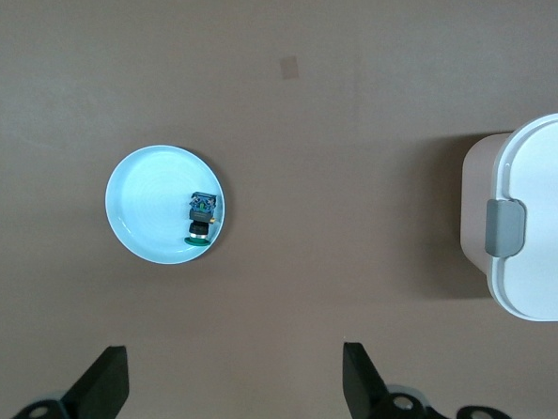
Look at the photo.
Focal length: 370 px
I need to line up with the blue plate located at [145, 217]. How far sideways in metres? A rough figure will do.
0.17 metres to the left, roughly.
In the image, to point at the blue plate located at [145, 217], up or down for the end effector?
Up, as the camera sees it.
From the fingertips, how far forward (along the gripper axis) is the blue plate located at [145, 217] in metres? A rough figure will do.
0.41 metres forward.
